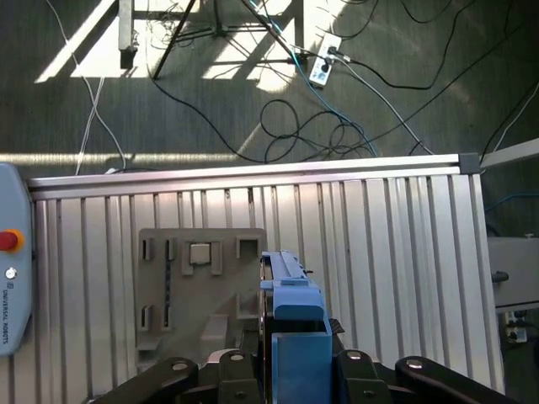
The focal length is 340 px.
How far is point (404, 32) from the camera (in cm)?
151.9
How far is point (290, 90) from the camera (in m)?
1.465
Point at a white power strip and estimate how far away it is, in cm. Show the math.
Position in the image: (321, 71)
Opposite edges: (316, 85), (334, 35)
Size in the image = √((334 - 316)² + (85 - 35)²) = 53 px
Actual size ≈ 24.1 cm
Distance = focal length × actual size / size in the image = 340 × 24.1 / 53 = 154.6 cm
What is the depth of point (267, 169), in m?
0.578
